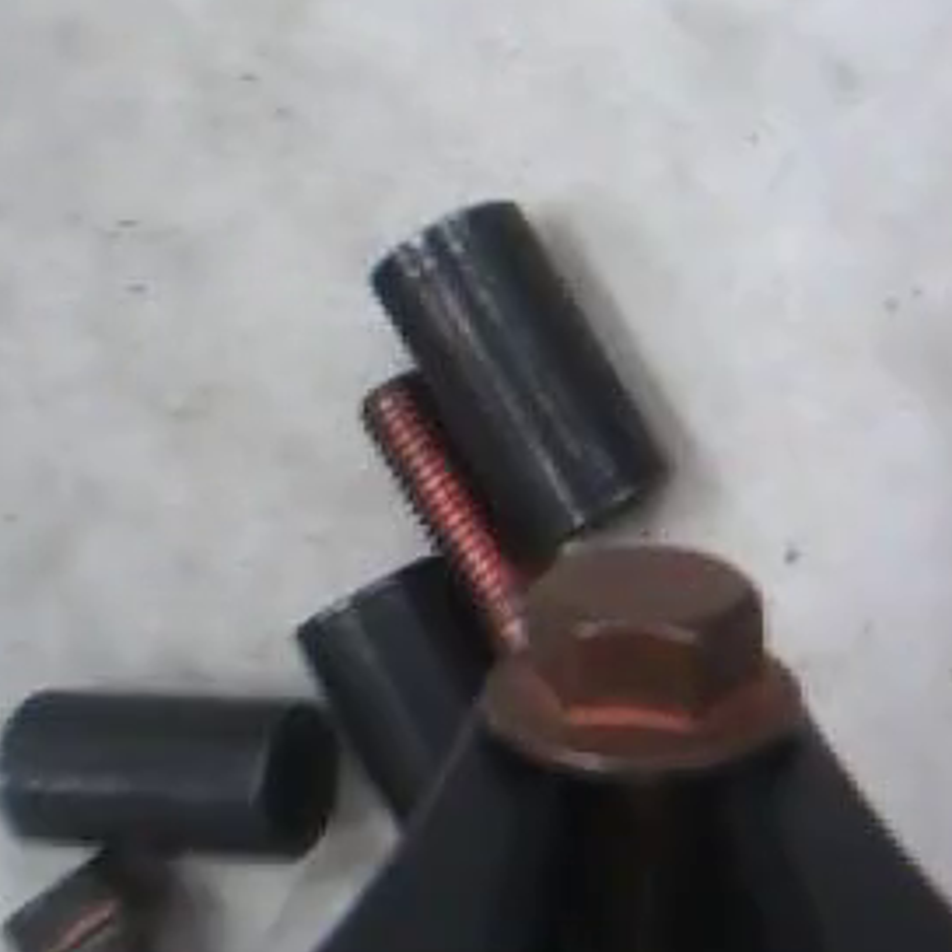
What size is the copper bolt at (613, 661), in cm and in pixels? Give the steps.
True size ≈ 1.8 cm
Edges: (498, 661), (778, 661)
Size in the image = 778 - 498 = 280 px
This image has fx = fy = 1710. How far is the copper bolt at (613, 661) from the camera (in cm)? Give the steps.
Distance from the camera = focal length · true size / size in the image = 1710 · 1.8 / 280 = 11.0 cm
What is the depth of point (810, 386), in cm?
21.0
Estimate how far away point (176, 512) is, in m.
0.237
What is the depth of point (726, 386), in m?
0.213
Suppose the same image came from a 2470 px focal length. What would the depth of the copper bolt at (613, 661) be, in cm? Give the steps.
Distance from the camera = focal length · true size / size in the image = 2470 · 1.8 / 280 = 15.9 cm
